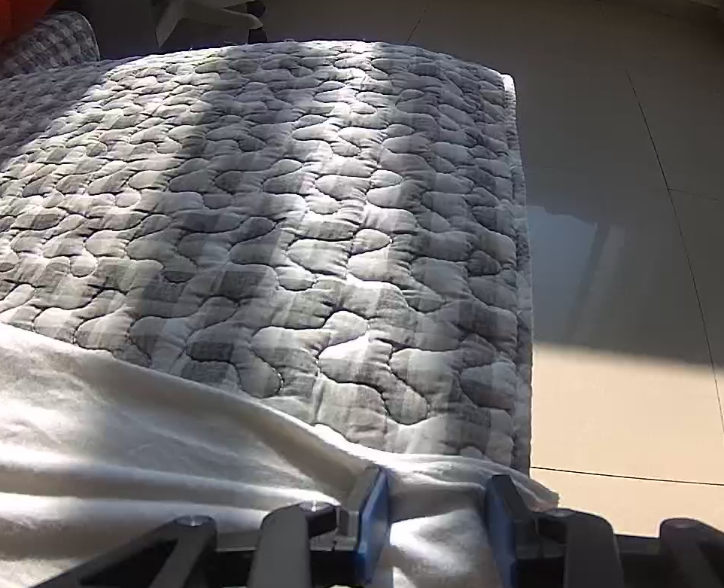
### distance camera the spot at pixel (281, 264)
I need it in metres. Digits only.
0.218

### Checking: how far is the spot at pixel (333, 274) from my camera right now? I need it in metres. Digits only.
0.213

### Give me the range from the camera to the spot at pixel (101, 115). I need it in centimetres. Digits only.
33.2

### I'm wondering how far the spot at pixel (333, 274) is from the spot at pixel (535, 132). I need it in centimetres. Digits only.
99.3

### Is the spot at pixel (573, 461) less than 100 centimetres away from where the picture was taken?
yes

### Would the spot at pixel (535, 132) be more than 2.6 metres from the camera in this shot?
no

